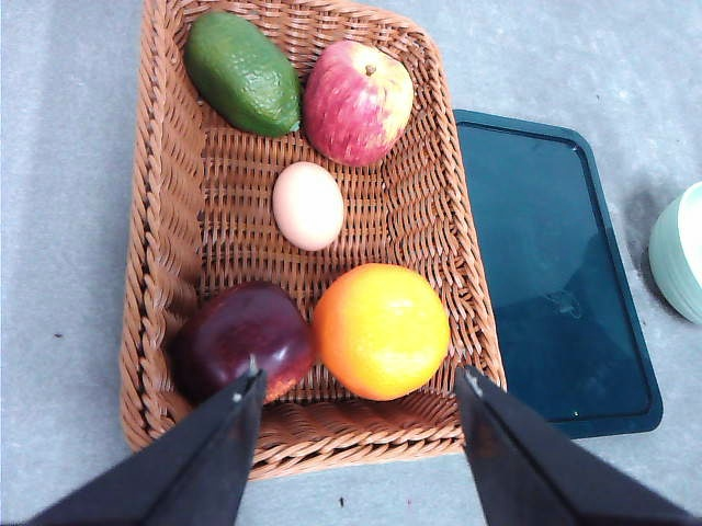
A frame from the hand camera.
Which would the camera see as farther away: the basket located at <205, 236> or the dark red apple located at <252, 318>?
The basket
